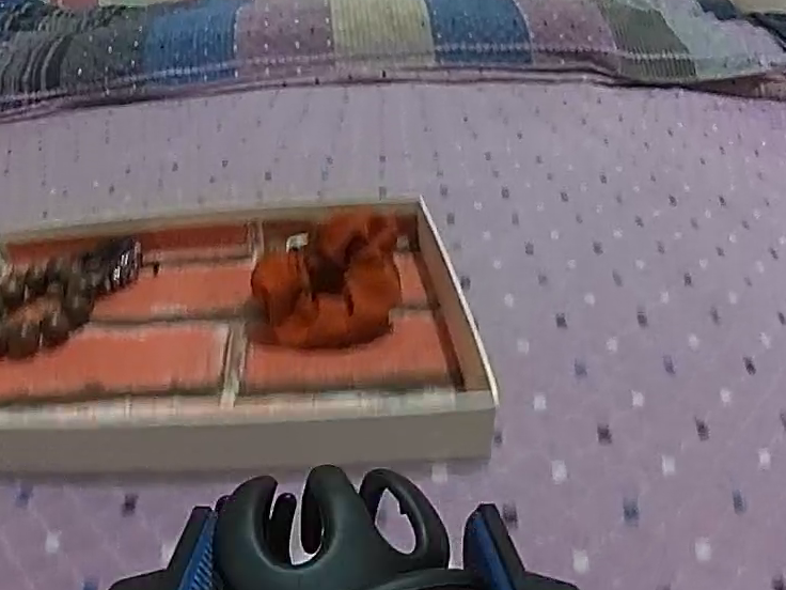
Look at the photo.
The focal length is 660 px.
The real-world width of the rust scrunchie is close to 8 centimetres.
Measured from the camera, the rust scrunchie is 38 centimetres away.
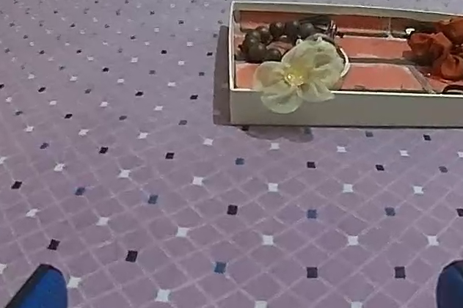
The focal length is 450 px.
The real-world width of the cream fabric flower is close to 5 centimetres.
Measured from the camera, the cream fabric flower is 37 centimetres away.
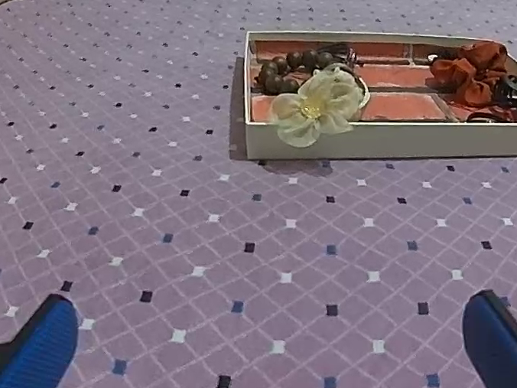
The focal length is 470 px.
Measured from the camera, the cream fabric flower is 37 centimetres away.
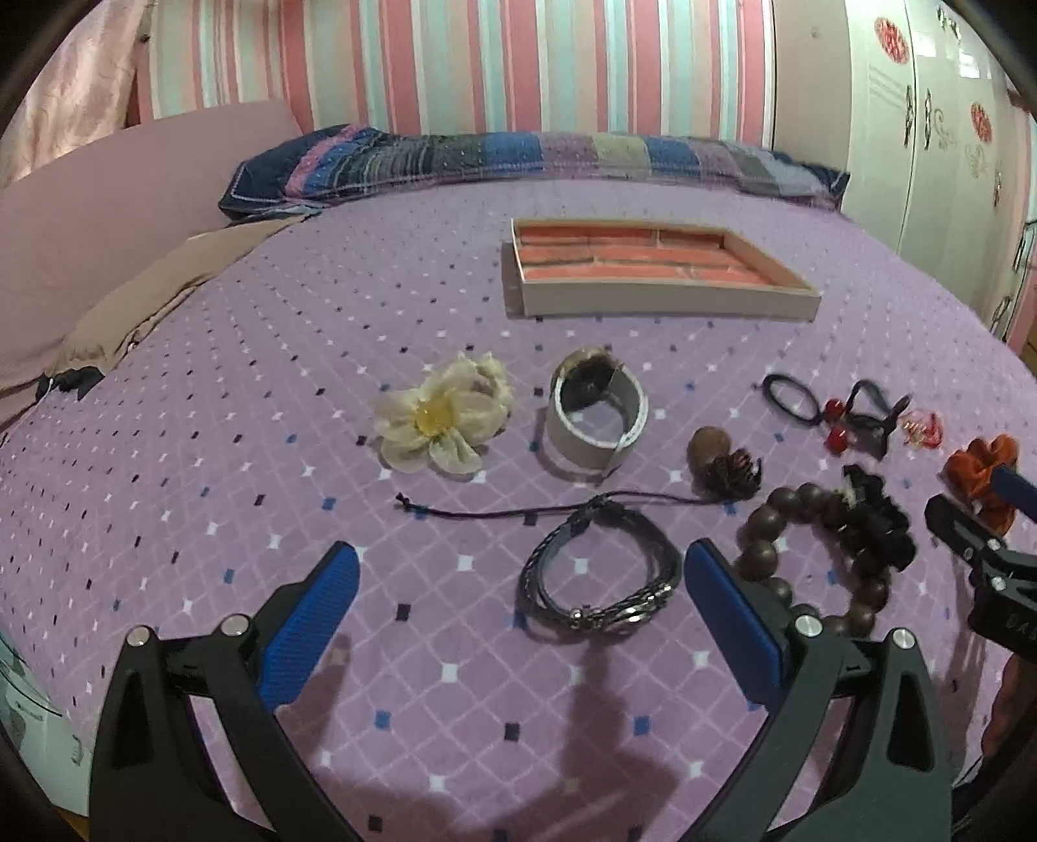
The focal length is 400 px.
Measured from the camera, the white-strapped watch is 24 centimetres away.
